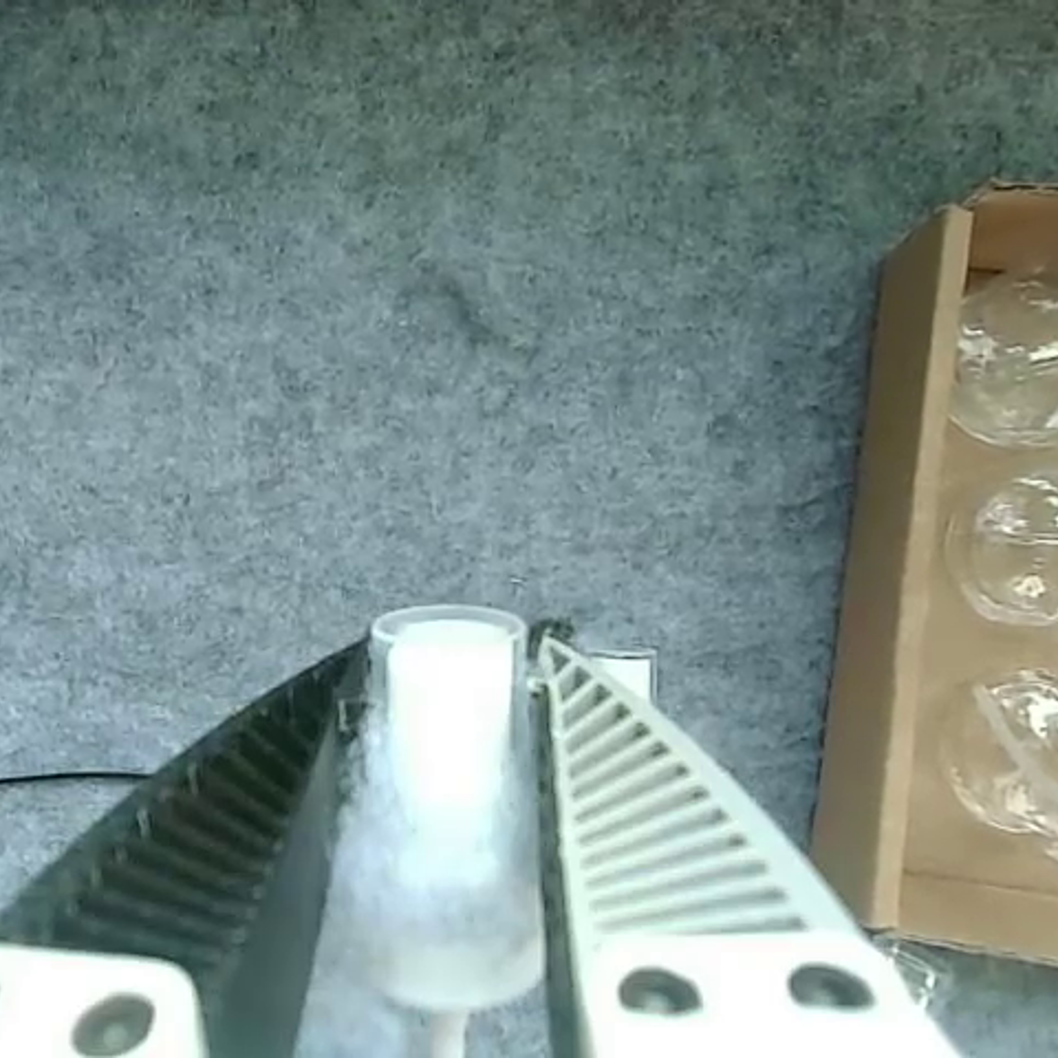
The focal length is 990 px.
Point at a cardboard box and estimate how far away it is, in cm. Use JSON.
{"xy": [900, 574], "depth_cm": 20.7}
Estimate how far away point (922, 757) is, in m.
0.242
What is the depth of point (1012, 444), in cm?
23.7
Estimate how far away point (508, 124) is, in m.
0.250
